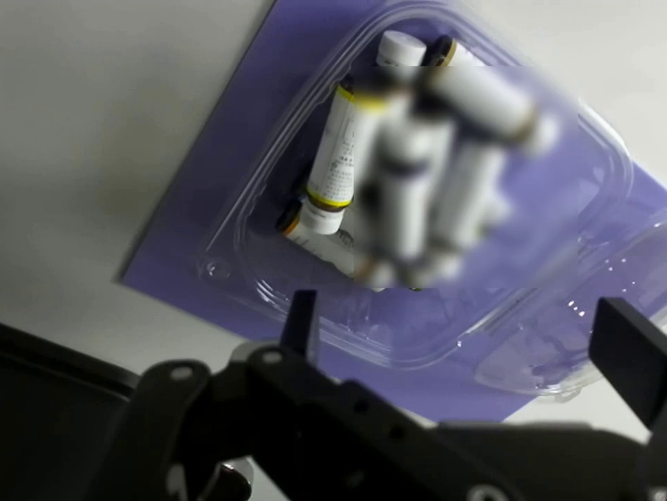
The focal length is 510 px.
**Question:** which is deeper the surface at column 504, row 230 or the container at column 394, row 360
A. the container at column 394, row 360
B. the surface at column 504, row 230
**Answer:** A.

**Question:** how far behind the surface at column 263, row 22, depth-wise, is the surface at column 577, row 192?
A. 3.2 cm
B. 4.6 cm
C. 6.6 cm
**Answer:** B.

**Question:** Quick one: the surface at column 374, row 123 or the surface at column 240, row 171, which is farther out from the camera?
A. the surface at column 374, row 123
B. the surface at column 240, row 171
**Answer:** B.

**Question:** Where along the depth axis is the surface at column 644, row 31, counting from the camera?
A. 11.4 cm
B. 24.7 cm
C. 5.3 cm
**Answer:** B.

